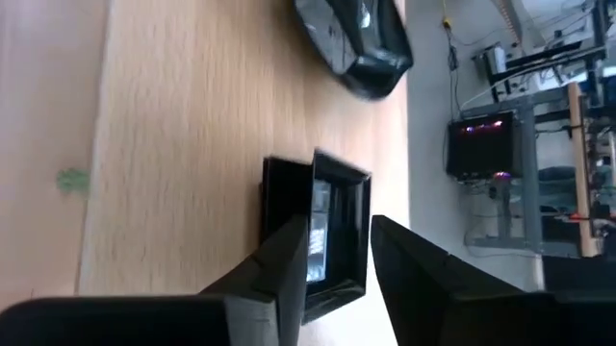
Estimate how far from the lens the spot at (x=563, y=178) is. In camera coordinates, the spot at (x=563, y=178) has a depth of 2332 millimeters.
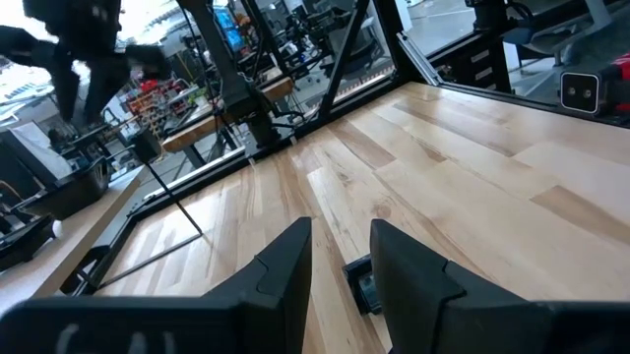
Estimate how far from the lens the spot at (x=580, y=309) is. In camera coordinates, the spot at (x=580, y=309) has a depth of 35 millimeters.
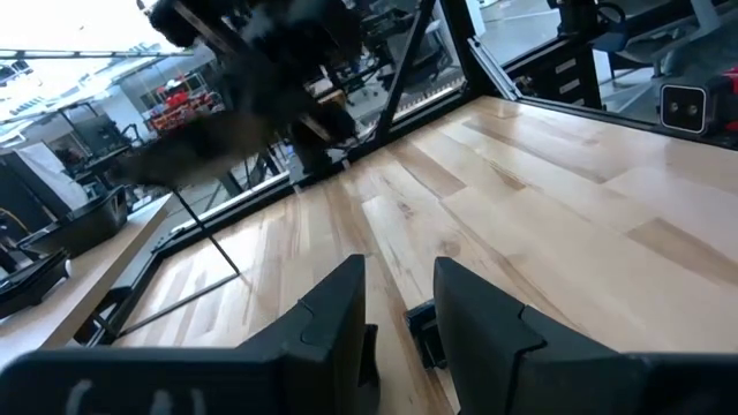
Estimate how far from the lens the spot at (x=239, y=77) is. In camera coordinates, the spot at (x=239, y=77) has a depth of 297 millimeters.
